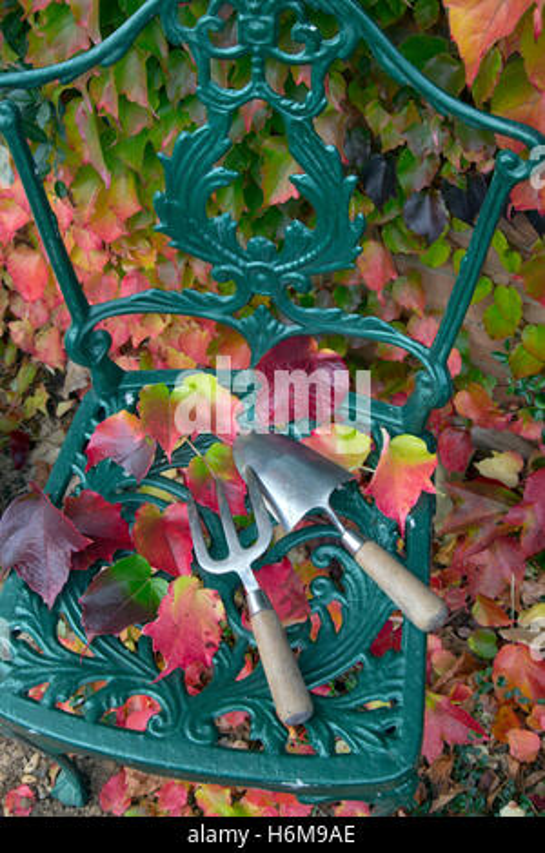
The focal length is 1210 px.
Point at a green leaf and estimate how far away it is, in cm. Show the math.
Pixel: (122, 596)
Endpoints: (84, 625), (153, 574)
Span in the image = sqrt((153 - 84)^2 + (625 - 574)^2) = 86 px
True span ≈ 8.5 cm
Depth = focal length * true span / span in the image = 1210 * 8.5 / 86 = 119.6 cm
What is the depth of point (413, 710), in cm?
115.3
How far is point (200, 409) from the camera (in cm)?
133.0
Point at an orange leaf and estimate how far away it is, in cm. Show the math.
Pixel: (402, 476)
Endpoints: (391, 518), (413, 436)
Span in the image = sqrt((413 - 391)^2 + (518 - 436)^2) = 85 px
True span ≈ 8.9 cm
Depth = focal length * true span / span in the image = 1210 * 8.9 / 85 = 126.7 cm
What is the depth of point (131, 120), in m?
1.393
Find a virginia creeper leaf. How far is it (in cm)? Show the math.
Pixel: (188, 625)
Endpoints: (162, 677), (197, 579)
Span in the image = sqrt((197 - 162)^2 + (677 - 579)^2) = 104 px
True span ≈ 10.3 cm
Depth = focal length * true span / span in the image = 1210 * 10.3 / 104 = 119.8 cm
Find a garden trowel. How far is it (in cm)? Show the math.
Pixel: (313, 490)
Endpoints: (240, 436), (442, 623)
Span in the image = sqrt((442 - 240)^2 + (623 - 436)^2) = 275 px
True span ≈ 27.6 cm
Depth = focal length * true span / span in the image = 1210 * 27.6 / 275 = 121.4 cm
